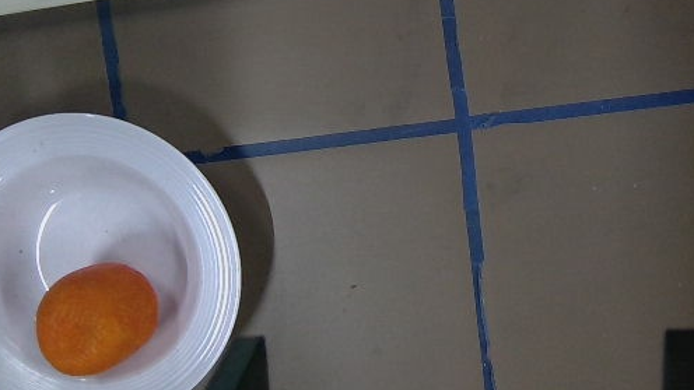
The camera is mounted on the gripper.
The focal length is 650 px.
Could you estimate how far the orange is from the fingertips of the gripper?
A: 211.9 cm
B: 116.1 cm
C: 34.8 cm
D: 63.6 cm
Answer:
C
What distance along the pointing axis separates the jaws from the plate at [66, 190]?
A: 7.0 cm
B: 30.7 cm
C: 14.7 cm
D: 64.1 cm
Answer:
B
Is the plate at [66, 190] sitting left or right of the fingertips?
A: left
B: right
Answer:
A
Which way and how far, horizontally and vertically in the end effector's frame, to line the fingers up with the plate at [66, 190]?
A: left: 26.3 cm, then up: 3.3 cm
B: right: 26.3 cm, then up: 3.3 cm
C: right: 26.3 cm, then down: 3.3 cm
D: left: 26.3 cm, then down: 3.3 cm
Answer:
D
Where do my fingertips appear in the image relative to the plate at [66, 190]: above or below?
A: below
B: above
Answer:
A
